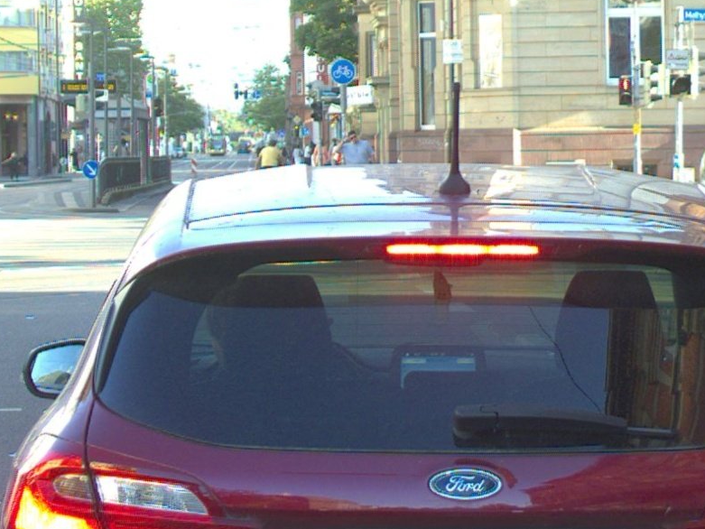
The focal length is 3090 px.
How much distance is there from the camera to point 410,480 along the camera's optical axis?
4.88 m

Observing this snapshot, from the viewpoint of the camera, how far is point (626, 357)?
16.1 ft

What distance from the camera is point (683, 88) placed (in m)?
62.1

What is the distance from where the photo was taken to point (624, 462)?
486 centimetres

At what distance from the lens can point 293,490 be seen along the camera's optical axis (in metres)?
4.87

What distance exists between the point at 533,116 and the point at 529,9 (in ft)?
7.16

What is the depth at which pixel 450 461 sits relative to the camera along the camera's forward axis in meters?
4.93

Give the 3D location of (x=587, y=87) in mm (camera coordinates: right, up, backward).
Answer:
(4808, 3609, -63284)

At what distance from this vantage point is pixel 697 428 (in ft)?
15.9

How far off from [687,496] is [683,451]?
0.13 meters

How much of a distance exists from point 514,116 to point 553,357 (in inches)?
2329

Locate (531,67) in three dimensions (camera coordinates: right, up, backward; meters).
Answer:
(3.68, 4.03, -63.45)

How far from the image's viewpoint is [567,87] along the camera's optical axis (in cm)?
6333

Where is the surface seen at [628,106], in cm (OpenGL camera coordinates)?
(566, 321, -6328)

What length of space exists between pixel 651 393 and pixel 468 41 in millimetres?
65033

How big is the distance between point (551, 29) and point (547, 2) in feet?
1.78

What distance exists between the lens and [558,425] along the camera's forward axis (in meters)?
4.90

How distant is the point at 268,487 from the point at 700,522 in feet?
2.25
